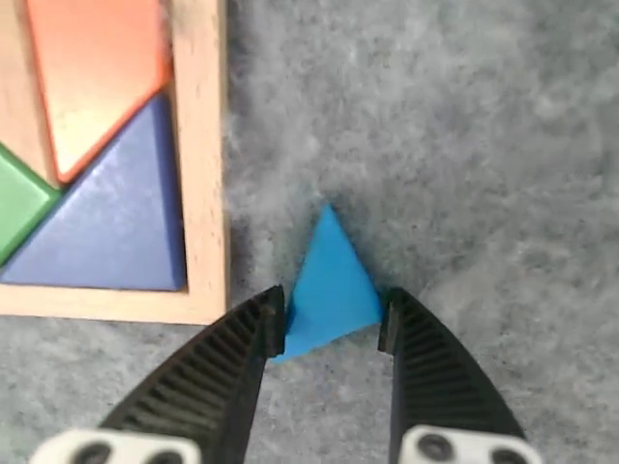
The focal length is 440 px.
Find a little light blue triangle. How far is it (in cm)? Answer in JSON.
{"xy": [331, 266], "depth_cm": 11.9}
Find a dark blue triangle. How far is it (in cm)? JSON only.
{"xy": [127, 214], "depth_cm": 11.5}
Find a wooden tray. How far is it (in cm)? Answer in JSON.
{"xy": [201, 145], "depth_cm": 10.8}
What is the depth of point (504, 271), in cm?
12.5
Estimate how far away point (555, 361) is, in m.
0.138
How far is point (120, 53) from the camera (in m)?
0.099
